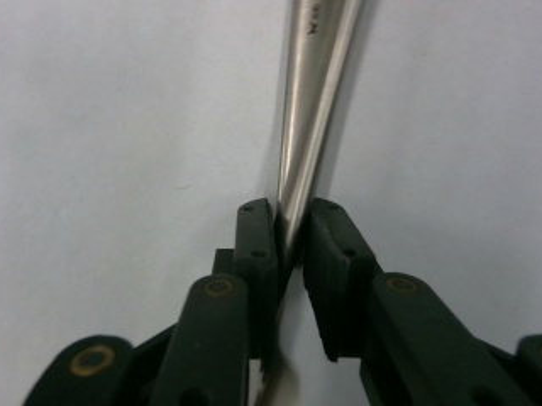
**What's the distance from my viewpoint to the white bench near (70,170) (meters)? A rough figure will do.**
Somewhere near 0.11 m.

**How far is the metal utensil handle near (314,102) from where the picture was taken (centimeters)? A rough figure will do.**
Somewhere near 9 cm.

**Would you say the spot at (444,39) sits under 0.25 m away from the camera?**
Yes.

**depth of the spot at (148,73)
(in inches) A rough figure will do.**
It's roughly 4 in from the lens.

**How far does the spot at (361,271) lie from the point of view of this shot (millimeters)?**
Looks like 70 mm.

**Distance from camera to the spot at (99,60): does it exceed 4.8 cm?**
Yes.

